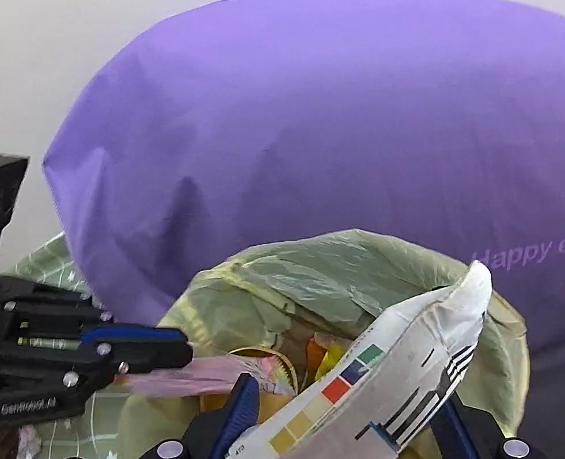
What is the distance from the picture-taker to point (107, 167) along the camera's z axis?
34.8cm

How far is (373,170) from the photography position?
279 millimetres

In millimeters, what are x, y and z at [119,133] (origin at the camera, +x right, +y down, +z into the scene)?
(-168, -103, 330)

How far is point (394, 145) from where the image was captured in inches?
10.77

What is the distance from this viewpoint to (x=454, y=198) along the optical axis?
0.29m

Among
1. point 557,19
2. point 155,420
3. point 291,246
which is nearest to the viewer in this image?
point 155,420

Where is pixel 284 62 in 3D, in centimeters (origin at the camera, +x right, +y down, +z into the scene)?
(-0.3, -13.8, 27.2)

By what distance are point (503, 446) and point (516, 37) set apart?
14.67 inches

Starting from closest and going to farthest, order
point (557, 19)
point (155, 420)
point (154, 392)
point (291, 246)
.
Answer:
point (154, 392) < point (155, 420) < point (291, 246) < point (557, 19)

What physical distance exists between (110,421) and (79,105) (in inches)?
12.83

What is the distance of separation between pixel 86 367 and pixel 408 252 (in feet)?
0.65

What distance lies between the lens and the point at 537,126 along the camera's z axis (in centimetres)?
26.8

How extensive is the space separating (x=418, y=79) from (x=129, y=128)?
26.8 cm

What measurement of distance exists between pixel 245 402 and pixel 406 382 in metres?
0.04

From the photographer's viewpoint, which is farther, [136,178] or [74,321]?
[136,178]

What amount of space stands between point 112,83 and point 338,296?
0.30 m

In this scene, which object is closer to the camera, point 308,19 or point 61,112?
point 308,19

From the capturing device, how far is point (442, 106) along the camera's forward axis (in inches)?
10.51

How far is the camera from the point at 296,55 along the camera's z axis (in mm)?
272

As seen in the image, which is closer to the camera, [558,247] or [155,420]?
[155,420]

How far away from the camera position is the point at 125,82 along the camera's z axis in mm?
311

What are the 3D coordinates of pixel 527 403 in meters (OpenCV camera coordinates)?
(0.326, 0.225, 0.352)

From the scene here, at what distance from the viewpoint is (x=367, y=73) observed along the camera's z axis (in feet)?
0.87
